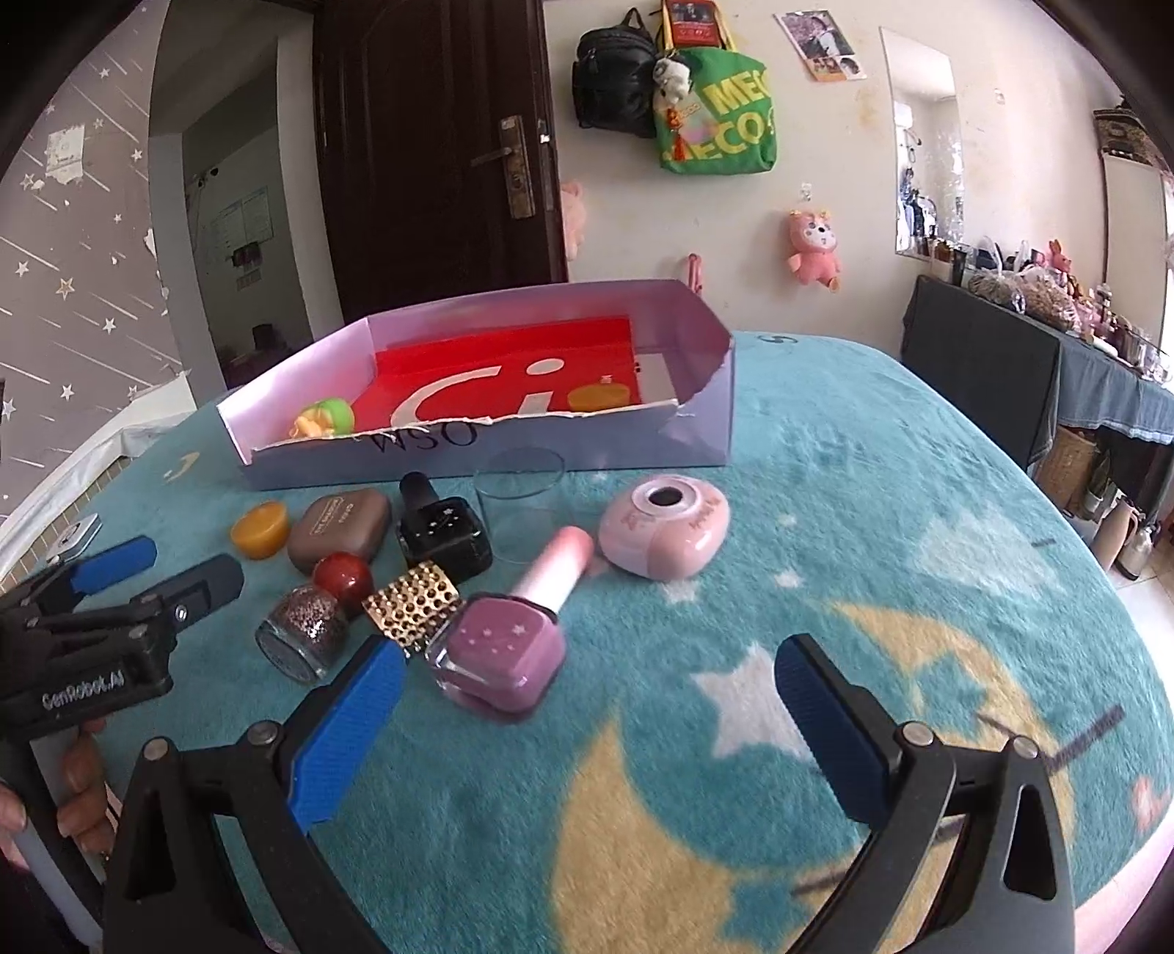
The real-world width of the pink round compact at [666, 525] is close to 4 cm.
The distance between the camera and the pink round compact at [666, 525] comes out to 16 cm.
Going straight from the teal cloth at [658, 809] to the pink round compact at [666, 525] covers 9 cm.
